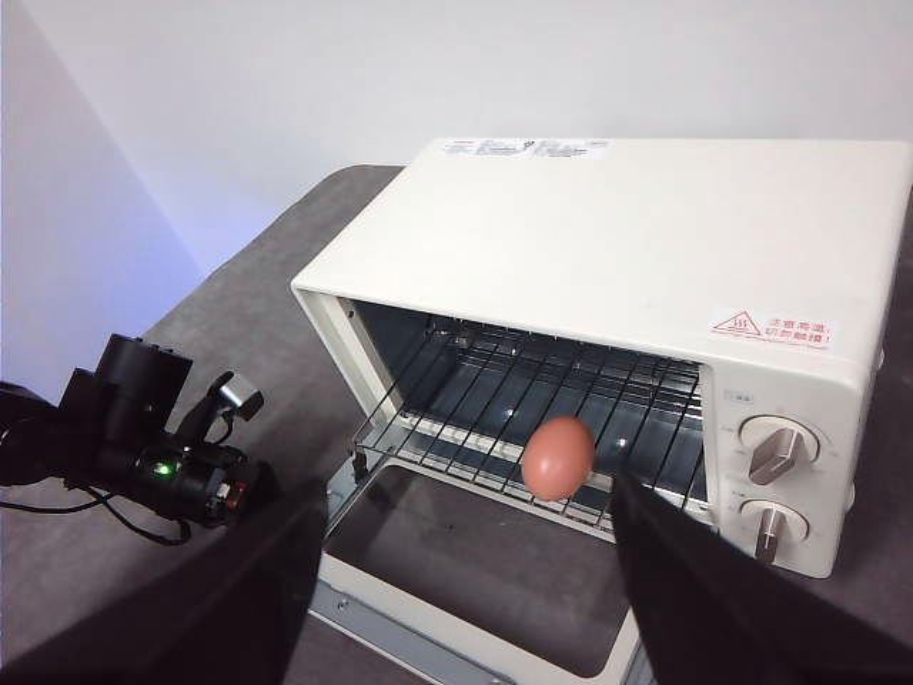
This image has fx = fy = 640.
If the gripper must move toward the oven located at 682,296, should it shift left or right in this view? right
Which would a vertical shutter slit moving right-to-left across the frame expose first, the egg located at 559,453 or the red warning triangle sign located at 743,324? the red warning triangle sign
Seen from the camera, which direction should I sweep my arm to get from the egg located at 559,453 over to the red warning triangle sign located at 743,324: right or left? right
Is the statement 'the oven located at 682,296 is to the right of the gripper, as the camera sees it' false or true? true
